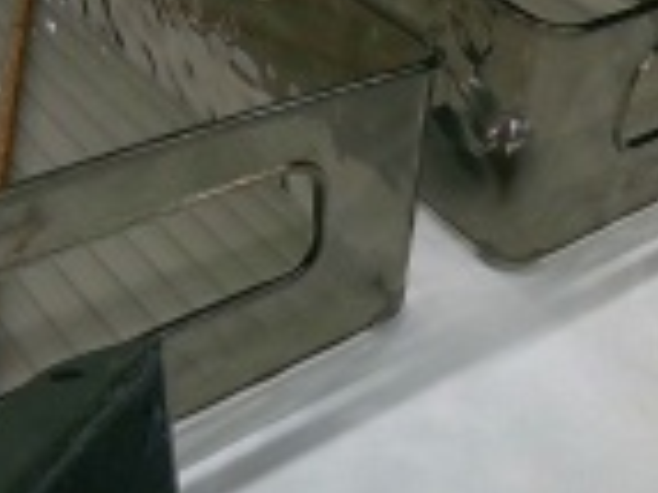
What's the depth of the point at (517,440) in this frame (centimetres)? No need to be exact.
The camera is 23 centimetres from the point at (517,440).
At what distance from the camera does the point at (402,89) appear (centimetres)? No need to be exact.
Estimated at 22 centimetres.
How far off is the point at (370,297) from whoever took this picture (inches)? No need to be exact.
Maybe 10 inches.
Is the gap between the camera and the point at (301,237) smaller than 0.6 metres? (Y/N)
Y
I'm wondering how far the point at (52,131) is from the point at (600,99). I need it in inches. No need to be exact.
Somewhere around 7 inches.
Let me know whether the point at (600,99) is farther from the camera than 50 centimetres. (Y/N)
N
